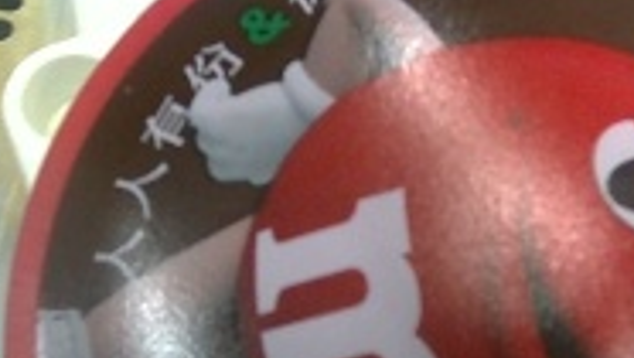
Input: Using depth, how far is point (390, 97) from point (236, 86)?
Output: The actual distance between point (390, 97) and point (236, 86) is close to 1.4 centimetres.
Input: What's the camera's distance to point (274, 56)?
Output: In this image, the depth of point (274, 56) is roughly 6.8 centimetres.
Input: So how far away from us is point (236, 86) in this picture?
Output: From where the picture was taken, point (236, 86) is about 6.8 centimetres away.
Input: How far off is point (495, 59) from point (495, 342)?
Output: The 3D distance between point (495, 342) and point (495, 59) comes to 2.6 centimetres.
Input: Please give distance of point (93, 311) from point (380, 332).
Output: The segment joining point (93, 311) and point (380, 332) has a length of 2.4 centimetres.
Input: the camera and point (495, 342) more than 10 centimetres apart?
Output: No.
